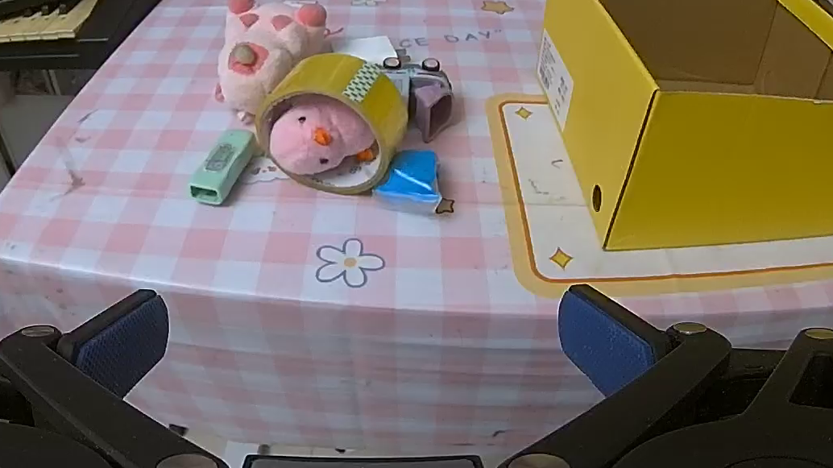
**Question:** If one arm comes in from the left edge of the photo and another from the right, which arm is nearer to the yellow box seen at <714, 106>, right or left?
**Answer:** right

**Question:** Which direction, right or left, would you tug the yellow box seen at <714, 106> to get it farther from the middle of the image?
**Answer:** right

